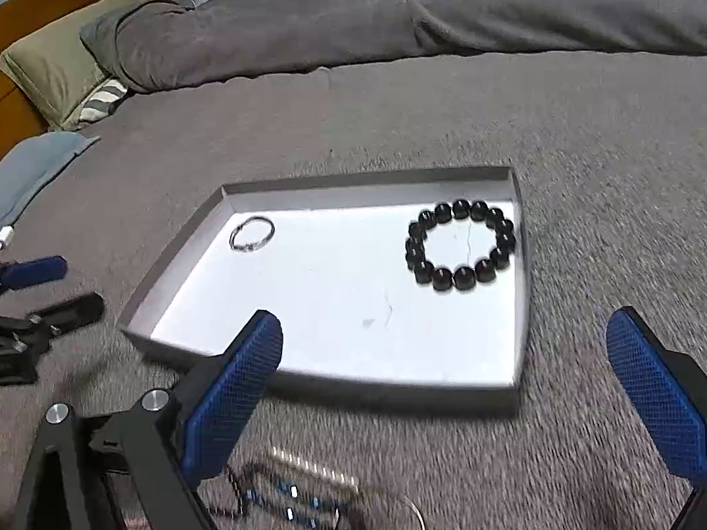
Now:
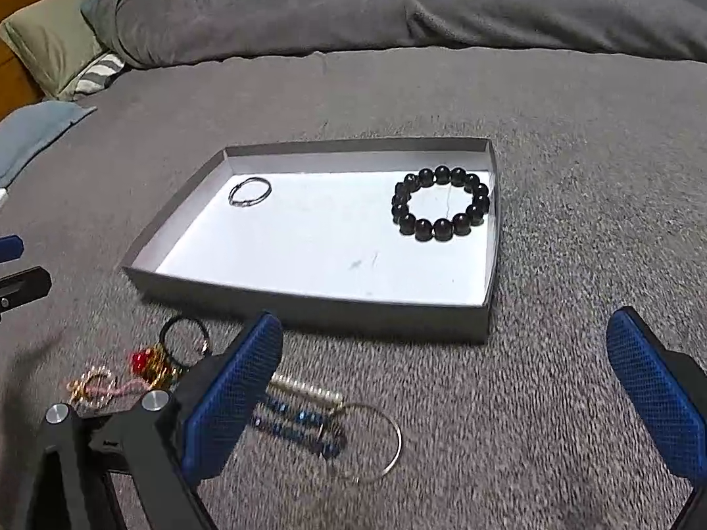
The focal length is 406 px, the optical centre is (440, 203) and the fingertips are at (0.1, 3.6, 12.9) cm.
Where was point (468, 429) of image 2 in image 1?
[499, 516]
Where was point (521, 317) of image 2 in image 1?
[557, 382]
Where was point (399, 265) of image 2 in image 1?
[417, 324]
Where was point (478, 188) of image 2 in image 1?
[502, 225]
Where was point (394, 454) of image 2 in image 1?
out of view
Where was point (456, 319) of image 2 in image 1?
[484, 396]
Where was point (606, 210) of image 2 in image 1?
[646, 242]
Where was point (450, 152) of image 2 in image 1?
[468, 182]
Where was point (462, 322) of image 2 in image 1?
[490, 400]
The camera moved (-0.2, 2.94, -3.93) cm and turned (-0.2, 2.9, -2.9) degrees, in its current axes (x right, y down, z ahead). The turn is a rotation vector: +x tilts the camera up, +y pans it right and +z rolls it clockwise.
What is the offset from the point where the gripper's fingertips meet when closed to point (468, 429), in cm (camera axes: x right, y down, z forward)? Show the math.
Same point in image 1: (499, 516)
Lens distortion: too large to triangulate
Estimated depth ≈ 18.7 cm
Right of the camera ≈ 1.5 cm
Down from the camera ≈ 11.7 cm
Offset = (right, down, depth) - fingertips = (1.5, 11.7, 18.7) - (0.1, 3.6, 12.9) = (1.4, 8.1, 5.8) cm
Is that point where the fingertips would close? no
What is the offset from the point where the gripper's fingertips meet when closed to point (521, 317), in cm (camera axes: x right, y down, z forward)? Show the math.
Same point in image 1: (557, 382)
Lens distortion: too large to triangulate
Estimated depth ≈ 24.5 cm
Right of the camera ≈ 5.1 cm
Down from the camera ≈ 7.2 cm
Offset = (right, down, depth) - fingertips = (5.1, 7.2, 24.5) - (0.1, 3.6, 12.9) = (5.0, 3.6, 11.6) cm
Is that point where the fingertips would close? no
